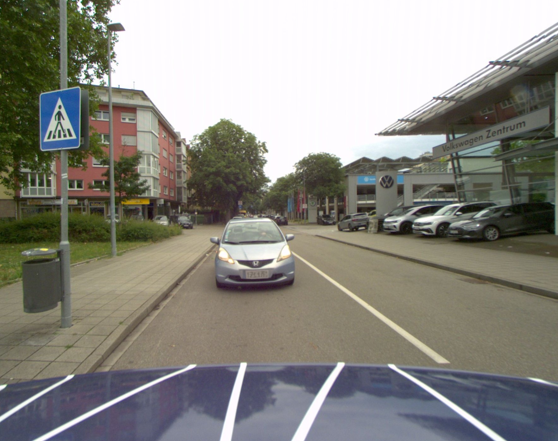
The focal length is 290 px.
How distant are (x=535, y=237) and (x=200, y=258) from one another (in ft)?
48.3

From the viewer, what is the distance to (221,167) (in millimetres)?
37797

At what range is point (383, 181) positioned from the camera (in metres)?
24.4

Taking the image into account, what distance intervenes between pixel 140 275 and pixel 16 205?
33529 mm

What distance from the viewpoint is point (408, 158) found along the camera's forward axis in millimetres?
47603

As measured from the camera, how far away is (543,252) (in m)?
10.7

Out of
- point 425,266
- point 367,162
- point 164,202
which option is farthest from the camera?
point 367,162

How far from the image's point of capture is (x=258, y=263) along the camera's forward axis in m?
5.72

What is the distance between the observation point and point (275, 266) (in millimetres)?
6094

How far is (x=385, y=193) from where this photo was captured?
2441 cm

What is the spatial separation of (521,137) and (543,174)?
6003mm

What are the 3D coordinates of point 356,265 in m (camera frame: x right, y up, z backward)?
(2.44, -1.47, -9.91)

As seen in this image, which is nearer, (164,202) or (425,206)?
(164,202)

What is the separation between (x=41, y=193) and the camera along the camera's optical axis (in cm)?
2895

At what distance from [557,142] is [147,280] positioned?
525 inches

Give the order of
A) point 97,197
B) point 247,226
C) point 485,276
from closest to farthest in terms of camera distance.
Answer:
point 247,226 < point 485,276 < point 97,197

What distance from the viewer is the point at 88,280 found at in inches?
267

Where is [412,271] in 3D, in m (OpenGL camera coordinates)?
(3.84, -1.50, -9.09)

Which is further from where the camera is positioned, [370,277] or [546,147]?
[546,147]

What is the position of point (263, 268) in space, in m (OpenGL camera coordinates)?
(-0.35, -0.93, -5.63)

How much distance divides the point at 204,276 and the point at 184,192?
44705 millimetres

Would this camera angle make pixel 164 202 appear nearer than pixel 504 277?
No

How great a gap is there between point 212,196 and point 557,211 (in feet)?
139
